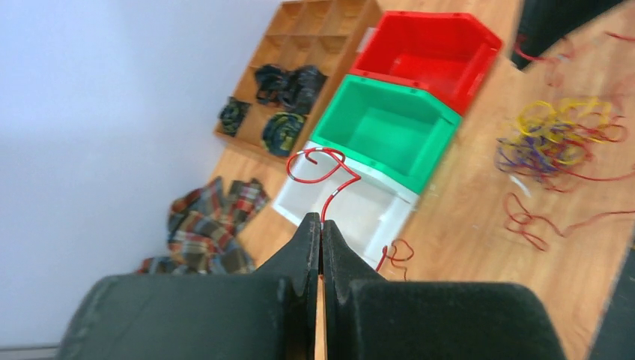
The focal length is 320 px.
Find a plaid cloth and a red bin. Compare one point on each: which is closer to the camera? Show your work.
Plaid cloth: at (210, 217), depth ≈ 67.6 cm
Red bin: at (430, 52), depth ≈ 52.2 cm
Depths: 52.2 < 67.6
Answer: red bin
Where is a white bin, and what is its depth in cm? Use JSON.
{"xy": [369, 210], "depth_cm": 49.6}
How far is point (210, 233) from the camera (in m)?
0.640
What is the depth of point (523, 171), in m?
0.399
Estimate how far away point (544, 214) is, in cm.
37.2
